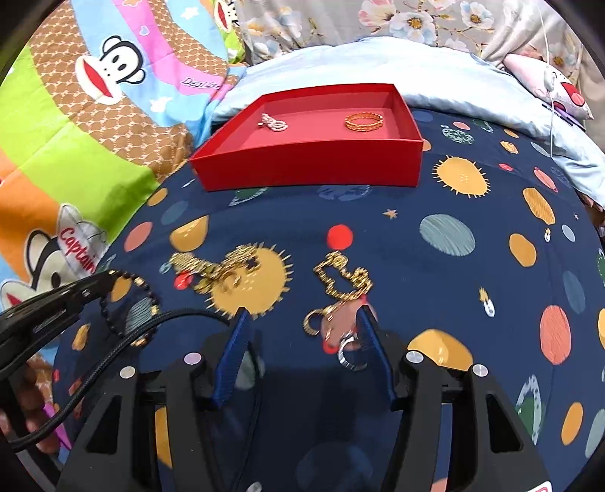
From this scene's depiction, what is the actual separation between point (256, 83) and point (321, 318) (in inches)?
23.33

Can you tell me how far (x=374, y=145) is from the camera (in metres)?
0.17

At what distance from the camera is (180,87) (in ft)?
1.40

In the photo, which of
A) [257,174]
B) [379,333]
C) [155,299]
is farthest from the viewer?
[257,174]

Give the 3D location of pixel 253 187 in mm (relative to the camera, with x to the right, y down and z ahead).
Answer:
(-56, -74, 249)

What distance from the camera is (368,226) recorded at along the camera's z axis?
179 millimetres

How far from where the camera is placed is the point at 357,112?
0.33 m

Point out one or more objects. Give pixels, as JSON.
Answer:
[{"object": "gold hoop", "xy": [314, 324]}, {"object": "gold chain", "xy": [344, 278]}, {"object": "pale blue pillow", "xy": [435, 68]}, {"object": "silver ring", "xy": [350, 354]}]

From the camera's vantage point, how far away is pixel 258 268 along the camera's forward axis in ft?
0.60

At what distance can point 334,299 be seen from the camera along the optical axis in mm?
154

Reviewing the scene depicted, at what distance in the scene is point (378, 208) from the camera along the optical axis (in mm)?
186

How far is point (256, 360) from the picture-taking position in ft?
0.46

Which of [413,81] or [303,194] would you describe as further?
[413,81]

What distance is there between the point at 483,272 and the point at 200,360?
18.3 cm

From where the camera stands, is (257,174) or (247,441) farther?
(257,174)

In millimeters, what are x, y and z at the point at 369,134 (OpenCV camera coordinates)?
(89, -164, 280)

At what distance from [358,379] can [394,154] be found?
173mm

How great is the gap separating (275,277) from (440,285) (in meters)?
0.12
